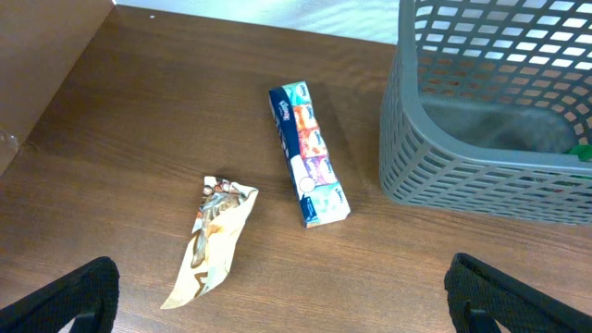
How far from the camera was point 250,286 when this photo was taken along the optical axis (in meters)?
0.48

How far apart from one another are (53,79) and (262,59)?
0.44 metres

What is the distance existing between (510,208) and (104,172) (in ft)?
2.24

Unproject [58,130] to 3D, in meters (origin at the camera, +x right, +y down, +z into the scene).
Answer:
(-0.475, -0.073, 0.592)

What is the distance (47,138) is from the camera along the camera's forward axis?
1.919 feet

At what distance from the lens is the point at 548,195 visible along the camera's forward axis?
35.5 cm

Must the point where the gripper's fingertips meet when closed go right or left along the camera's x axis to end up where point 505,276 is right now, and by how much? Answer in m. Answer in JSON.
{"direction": "right", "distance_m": 0.056}

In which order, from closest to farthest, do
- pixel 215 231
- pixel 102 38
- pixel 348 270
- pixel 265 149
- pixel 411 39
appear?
1. pixel 411 39
2. pixel 215 231
3. pixel 348 270
4. pixel 265 149
5. pixel 102 38

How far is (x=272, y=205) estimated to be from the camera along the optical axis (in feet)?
1.75

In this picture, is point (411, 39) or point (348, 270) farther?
point (348, 270)

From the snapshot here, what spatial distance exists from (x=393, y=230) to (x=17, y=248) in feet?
2.08

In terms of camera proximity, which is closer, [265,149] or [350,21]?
[265,149]

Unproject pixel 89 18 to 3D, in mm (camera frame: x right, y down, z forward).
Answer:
(-474, -338, 677)

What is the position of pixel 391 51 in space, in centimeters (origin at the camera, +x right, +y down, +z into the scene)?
(21.7, -26.7, 68.7)

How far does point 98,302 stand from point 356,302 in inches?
18.01

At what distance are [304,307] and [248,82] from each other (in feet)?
1.49

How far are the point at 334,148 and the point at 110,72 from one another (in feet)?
1.70

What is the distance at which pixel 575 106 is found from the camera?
543mm

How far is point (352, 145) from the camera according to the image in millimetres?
584

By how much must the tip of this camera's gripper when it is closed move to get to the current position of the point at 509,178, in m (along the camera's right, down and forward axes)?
(0.230, -0.022, 0.226)

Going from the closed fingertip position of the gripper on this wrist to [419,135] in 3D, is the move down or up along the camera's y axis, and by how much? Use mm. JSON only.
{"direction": "up", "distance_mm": 63}

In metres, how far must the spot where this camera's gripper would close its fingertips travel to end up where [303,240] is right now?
0.42

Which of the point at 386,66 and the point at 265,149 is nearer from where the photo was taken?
the point at 265,149

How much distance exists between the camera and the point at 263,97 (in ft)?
2.07

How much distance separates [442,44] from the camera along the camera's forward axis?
0.49m

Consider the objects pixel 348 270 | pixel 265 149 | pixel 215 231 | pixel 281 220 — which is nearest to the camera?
pixel 215 231

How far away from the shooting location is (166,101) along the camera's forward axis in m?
0.62
